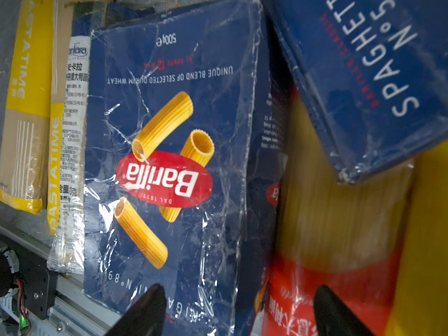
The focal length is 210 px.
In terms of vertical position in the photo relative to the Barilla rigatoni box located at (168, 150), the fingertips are further down.
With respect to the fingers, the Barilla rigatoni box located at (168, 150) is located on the left.
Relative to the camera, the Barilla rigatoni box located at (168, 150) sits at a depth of 136 millimeters.
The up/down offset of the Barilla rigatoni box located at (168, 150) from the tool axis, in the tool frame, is 40 millimeters up.
